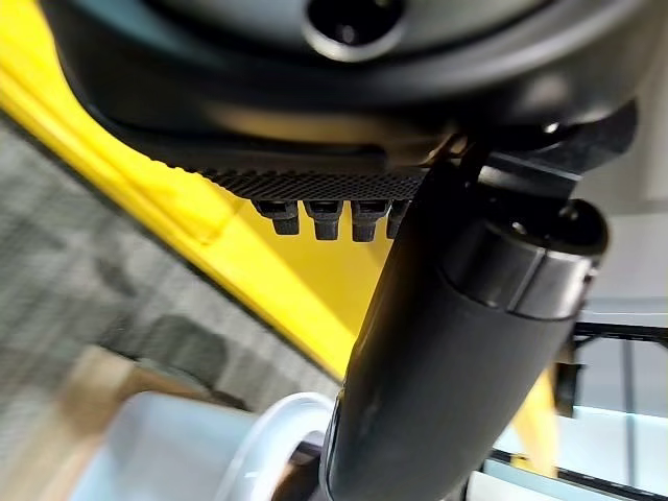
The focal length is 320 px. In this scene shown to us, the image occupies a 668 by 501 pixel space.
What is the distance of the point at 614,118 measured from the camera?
55mm

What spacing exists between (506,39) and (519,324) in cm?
5.1

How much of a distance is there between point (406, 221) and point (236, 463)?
272 millimetres

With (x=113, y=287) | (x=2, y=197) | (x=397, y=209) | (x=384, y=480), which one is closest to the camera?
(x=384, y=480)

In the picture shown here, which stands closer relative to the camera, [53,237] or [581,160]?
[581,160]

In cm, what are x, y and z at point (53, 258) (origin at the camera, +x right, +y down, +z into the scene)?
(-47.1, -0.7, 50.4)

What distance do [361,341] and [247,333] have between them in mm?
743

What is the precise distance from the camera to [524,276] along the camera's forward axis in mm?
61

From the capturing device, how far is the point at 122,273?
0.575 meters

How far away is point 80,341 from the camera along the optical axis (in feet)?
1.728

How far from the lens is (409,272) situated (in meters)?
0.075

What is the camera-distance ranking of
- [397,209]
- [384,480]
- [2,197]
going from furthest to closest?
[2,197] → [397,209] → [384,480]

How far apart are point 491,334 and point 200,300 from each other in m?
0.715

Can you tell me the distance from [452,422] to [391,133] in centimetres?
7.1

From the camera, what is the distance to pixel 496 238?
60mm

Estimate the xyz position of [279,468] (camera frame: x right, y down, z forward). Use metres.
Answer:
(-0.058, 0.170, 0.264)

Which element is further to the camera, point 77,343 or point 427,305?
point 77,343

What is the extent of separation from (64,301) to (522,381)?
0.668m

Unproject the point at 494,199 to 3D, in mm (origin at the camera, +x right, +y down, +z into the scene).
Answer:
(29, -13, 63)

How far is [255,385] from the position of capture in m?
0.796

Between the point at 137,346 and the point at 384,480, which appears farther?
the point at 137,346

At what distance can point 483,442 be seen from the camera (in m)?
0.084

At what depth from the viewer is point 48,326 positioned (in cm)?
49.7
